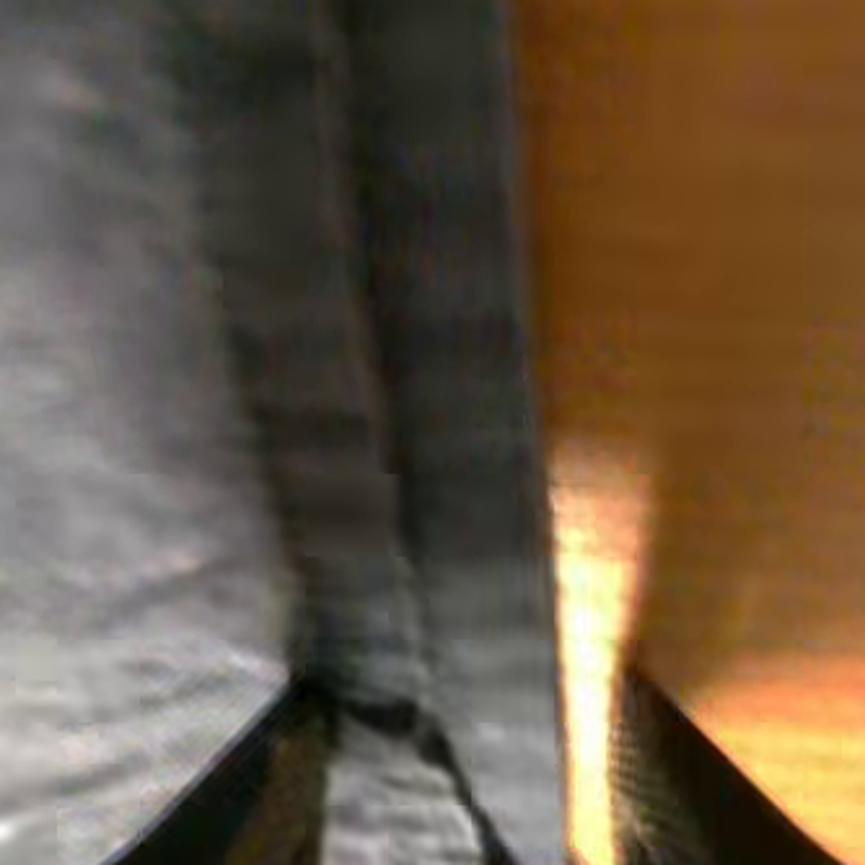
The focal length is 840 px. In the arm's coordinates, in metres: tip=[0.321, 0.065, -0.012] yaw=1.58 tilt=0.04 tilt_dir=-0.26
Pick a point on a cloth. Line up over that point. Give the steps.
Cloth: pixel (397, 573)
Going straight down, the gripper lands at: (462, 738)
Gap right in the image ≈ -0.007 m
Gap up in the image ≈ 0.023 m
Image right, in the arm's axes = (cos(yaw), sin(yaw)) = (cos(1.58), sin(1.58)) = (-0.009, 1.000)
Image up, in the arm's axes = (-sin(yaw), cos(yaw)) = (-1.000, -0.009)
Move = gap right × image right + gap up × image up = -0.007 × (-0.009, 1.000) + 0.023 × (-1.000, -0.009) = (-0.023, -0.007) m
Target = tip + move = (0.321, 0.065) + (-0.023, -0.007) = (0.298, 0.058) m
Length of the move = √((-0.023)² + (-0.007)²) = 0.024 m
Lined up before the move (within 0.02 m)? 0.024 ≥ 0.02, so no
